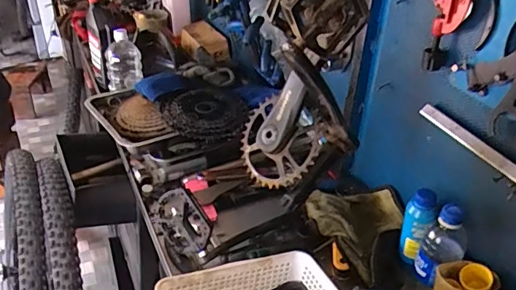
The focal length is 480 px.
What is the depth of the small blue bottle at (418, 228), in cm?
77.5
